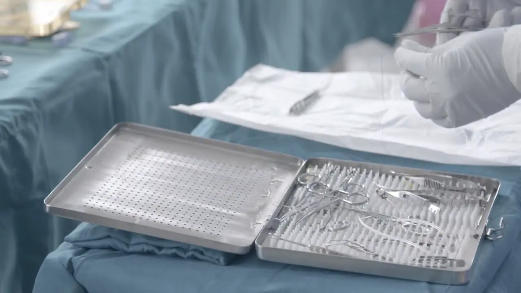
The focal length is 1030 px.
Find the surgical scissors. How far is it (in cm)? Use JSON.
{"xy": [447, 25], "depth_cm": 127.9}
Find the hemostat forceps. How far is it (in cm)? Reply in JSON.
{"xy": [324, 193], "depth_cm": 118.1}
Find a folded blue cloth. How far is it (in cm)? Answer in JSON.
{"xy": [141, 244], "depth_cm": 112.8}
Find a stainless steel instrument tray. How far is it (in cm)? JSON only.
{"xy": [222, 198], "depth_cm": 119.2}
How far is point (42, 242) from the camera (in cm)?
135.6
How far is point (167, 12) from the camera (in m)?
1.695
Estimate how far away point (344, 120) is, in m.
1.402
